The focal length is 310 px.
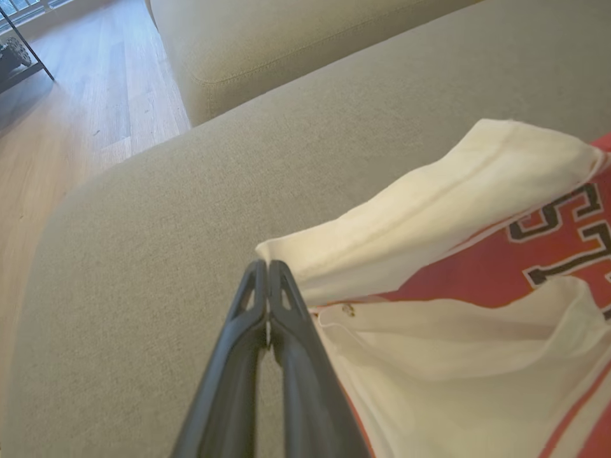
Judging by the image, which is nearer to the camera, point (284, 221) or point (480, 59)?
point (284, 221)

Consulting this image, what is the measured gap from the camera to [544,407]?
0.156 meters

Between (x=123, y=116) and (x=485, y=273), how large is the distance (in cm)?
139.7

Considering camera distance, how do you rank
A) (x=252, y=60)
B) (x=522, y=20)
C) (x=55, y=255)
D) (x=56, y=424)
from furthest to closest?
1. (x=252, y=60)
2. (x=522, y=20)
3. (x=55, y=255)
4. (x=56, y=424)

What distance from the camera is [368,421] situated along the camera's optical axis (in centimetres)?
15.3

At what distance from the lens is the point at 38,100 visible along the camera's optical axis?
4.898 feet

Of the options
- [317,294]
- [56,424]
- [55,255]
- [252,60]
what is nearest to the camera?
[317,294]

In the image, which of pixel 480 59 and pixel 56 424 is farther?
pixel 480 59

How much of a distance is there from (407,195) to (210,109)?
0.501 meters

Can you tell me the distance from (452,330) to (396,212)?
0.080 metres

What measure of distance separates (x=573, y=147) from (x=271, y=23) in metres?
0.576

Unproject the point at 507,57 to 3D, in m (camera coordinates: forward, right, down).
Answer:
(0.316, 0.196, -0.167)

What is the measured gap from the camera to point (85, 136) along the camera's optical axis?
1.153 meters

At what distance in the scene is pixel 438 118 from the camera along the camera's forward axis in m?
0.279

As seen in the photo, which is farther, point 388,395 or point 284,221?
point 284,221

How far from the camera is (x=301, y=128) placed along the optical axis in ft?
1.018

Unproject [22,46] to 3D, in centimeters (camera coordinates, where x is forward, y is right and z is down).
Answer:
(177.2, -190.1, -123.9)

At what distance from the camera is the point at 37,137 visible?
48.55 inches

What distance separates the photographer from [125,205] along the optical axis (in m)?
0.305

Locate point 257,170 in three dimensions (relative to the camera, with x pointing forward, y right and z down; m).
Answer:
(0.286, -0.045, -0.054)

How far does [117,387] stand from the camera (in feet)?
0.643

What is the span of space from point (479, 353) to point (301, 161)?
18.9 centimetres

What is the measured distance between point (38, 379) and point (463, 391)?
11.33 inches
